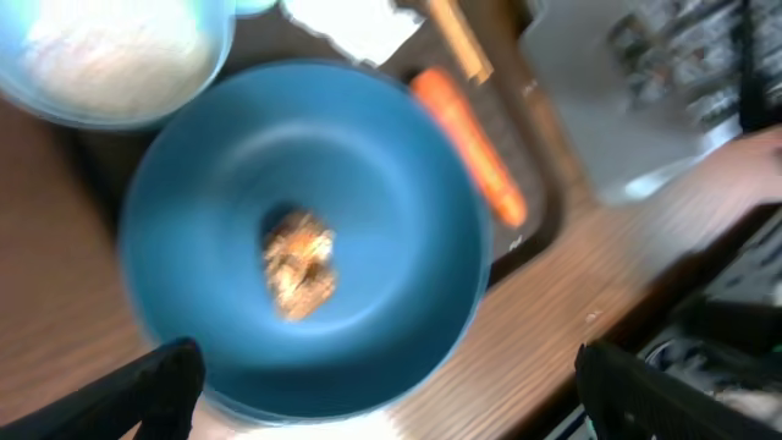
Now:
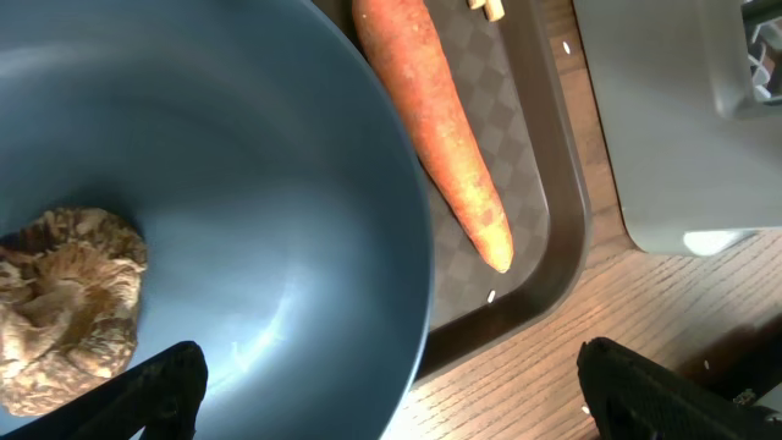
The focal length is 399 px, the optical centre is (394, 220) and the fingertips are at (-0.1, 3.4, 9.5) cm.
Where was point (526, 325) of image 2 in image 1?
[540, 257]
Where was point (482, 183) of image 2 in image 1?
[496, 171]
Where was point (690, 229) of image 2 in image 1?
[627, 179]
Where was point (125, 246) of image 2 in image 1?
[321, 230]
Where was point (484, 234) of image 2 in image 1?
[504, 202]
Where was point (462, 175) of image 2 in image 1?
[485, 169]
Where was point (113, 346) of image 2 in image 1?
[329, 279]
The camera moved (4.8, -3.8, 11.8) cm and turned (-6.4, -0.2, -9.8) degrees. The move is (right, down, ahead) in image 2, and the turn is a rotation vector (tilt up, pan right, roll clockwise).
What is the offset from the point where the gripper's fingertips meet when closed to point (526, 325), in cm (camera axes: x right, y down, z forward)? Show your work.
In image 1: (540, 257)
Lens distortion: small
Without the rotation = (540, 257) rotated by (6.4, 0.2, 9.8) degrees = (536, 237)
Shift in y = 237 - 325 = -88 px
Pixels from centre = 237 - 220 = 17 px
Depth = (focal length * move down - pixels from centre * move ahead) / shift = (399 * (-3.8) - 17 * 11.8) / (-88) = (-1516.2 - 200.6) / (-88) = -1716.8 / (-88) = 19.5 cm
Right of the camera = (x - centre x) * depth / focal length = (526 - 394) * 19.5 / 399 = 6.5 cm
Down from the camera = (y - centre y) * depth / focal length = (325 - 220) * 19.5 / 399 = 5.1 cm
Offset = (right, down, depth) - fingertips = (6.5, 5.1, 19.5) - (-0.1, 3.4, 9.5) = (6.6, 1.7, 10.0) cm
Is that point where the fingertips would close? no
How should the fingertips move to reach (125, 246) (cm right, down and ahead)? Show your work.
In image 1: (321, 230)
Lens distortion: small
Without the rotation = (321, 230) rotated by (6.4, 0.2, 9.8) degrees = (325, 173)
Shift in x = 325 - 125 = 200 px
Pixels from centre = 325 - 394 = -69 px
Depth = (focal length * move right - pixels from centre * move ahead) / shift = (399 * 4.8 - (-69) * 11.8) / 200 = (1915.2 - (-814.2)) / 200 = 2729.4 / 200 = 13.6 cm
Right of the camera: about -9.3 cm
Down from the camera: about 0.9 cm
Offset = (right, down, depth) - fingertips = (-9.3, 0.9, 13.6) - (-0.1, 3.4, 9.5) = (-9.2, -2.5, 4.1) cm
Is that point where the fingertips would close? no
